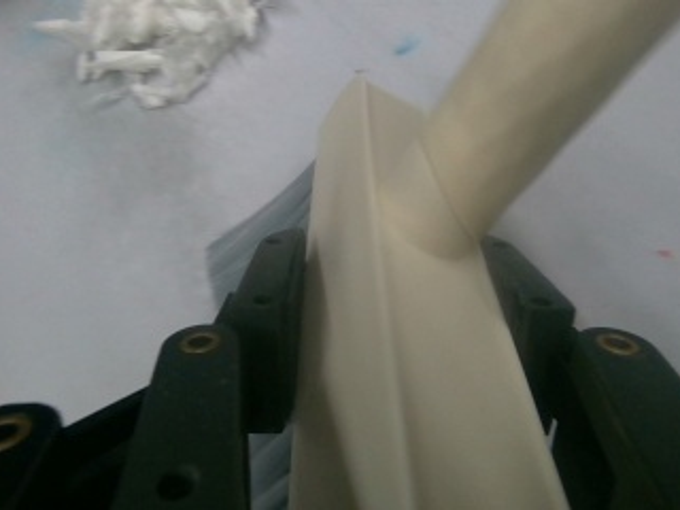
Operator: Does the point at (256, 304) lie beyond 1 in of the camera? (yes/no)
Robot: yes
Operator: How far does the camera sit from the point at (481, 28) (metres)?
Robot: Roughly 0.197 m from the viewpoint.
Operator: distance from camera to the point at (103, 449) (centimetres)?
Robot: It's roughly 6.5 cm from the lens.
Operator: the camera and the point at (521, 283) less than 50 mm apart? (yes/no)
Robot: no
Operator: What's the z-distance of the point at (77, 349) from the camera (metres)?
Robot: I'd say 0.179 m.
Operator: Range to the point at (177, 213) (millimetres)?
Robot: Its depth is about 193 mm.
